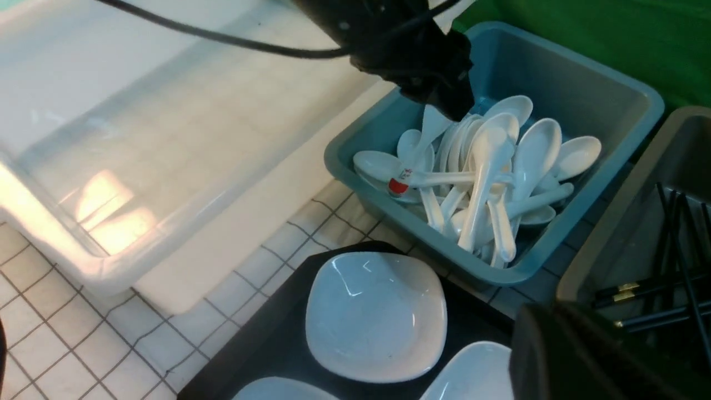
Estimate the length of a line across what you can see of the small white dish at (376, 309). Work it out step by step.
Actual span ≈ 12.6 cm
Edges: (307, 311), (446, 324)
Apparent span = √((446 - 307)² + (324 - 311)²) = 140 px
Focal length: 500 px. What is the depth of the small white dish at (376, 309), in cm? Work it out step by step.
Distance from the camera = focal length · actual span / apparent span = 500 · 12.6 / 140 = 45.0 cm
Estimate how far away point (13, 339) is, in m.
0.488
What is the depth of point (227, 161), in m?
0.602
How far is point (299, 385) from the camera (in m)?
0.435
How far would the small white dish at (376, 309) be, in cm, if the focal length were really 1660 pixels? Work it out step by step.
Distance from the camera = focal length · actual span / apparent span = 1660 · 12.6 / 140 = 149.4 cm
